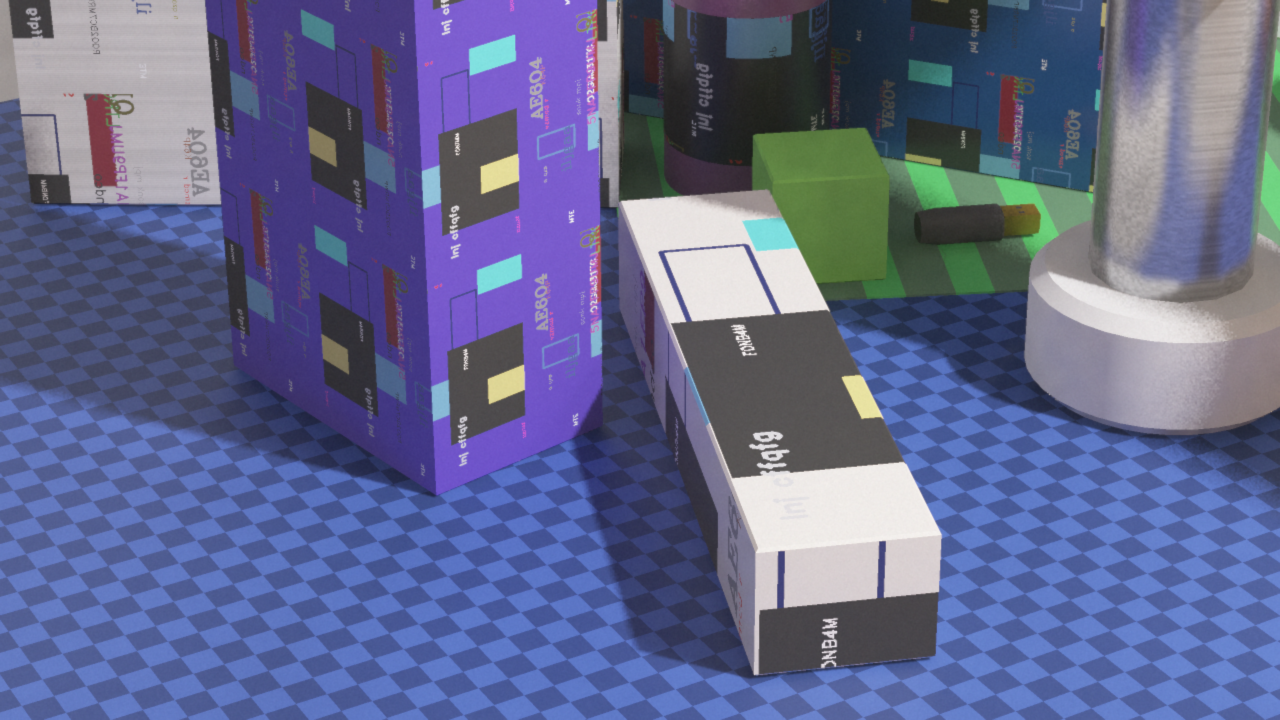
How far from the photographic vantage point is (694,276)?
0.843m

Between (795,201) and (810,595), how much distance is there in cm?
20.7

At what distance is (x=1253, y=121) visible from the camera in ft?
2.669

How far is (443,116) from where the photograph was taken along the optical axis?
763 millimetres

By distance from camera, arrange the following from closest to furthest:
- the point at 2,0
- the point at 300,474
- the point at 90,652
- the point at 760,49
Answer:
the point at 90,652 < the point at 300,474 < the point at 760,49 < the point at 2,0

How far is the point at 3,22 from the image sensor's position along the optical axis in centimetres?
135.5

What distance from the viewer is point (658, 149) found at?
100.7 cm

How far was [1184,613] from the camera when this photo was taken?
75.8 cm

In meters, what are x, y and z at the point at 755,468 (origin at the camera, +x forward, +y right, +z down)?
(0.750, 0.029, 0.027)

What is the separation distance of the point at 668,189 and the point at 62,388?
0.716 ft

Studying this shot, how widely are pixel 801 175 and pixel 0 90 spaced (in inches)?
22.77

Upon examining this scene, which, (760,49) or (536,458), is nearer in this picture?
(536,458)

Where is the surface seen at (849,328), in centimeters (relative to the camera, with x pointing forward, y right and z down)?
(89.5, 6.2, -0.9)

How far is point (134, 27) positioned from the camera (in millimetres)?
942

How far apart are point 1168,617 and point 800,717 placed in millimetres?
103

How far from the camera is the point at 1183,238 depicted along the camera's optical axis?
32.39 inches

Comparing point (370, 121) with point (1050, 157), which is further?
point (1050, 157)
